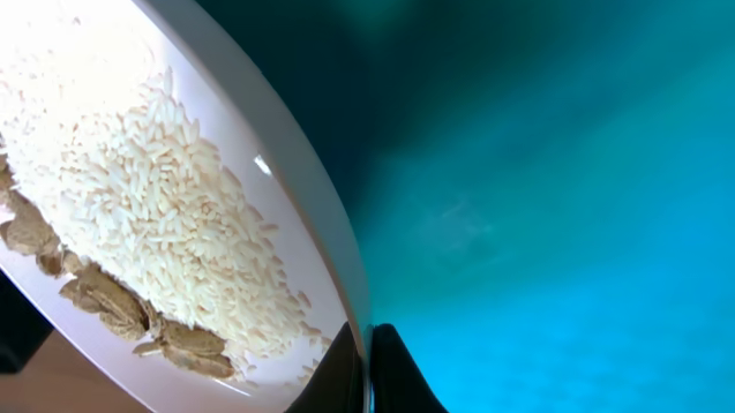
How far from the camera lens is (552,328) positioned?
14.5 cm

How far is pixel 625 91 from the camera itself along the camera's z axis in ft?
0.30

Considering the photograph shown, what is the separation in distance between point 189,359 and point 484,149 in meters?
0.13

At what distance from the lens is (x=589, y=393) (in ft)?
0.54

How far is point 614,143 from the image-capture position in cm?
10.0

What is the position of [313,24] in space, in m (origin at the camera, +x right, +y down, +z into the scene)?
(-0.015, -0.049, 0.101)

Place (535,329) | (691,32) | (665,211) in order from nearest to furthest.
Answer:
(691,32)
(665,211)
(535,329)

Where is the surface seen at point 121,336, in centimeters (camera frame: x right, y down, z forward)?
(-10.0, 5.3, 15.2)

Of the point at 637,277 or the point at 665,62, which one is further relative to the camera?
the point at 637,277

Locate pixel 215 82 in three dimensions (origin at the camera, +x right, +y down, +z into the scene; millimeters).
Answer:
(-27, -22, 66)

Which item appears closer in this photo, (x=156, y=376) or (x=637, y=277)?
(x=637, y=277)

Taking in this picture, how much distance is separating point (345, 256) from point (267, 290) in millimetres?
42

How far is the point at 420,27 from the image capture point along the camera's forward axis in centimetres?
9.5

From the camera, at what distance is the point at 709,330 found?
12.8 centimetres

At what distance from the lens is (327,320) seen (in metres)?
0.11

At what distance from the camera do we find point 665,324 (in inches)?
5.18

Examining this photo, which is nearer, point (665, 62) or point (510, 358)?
point (665, 62)

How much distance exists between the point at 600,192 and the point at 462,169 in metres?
0.04

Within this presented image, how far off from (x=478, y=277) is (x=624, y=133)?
6.7 centimetres

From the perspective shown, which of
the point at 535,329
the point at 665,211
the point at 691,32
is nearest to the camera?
the point at 691,32

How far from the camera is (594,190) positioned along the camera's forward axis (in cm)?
10.9

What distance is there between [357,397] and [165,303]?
0.10 meters

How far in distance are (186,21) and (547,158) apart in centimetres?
9.5
